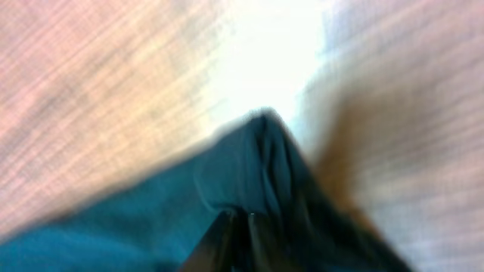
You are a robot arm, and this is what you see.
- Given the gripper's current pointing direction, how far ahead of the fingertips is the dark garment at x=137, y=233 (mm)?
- 32mm.
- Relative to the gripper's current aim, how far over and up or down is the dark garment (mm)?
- Left by 59mm, then down by 39mm.
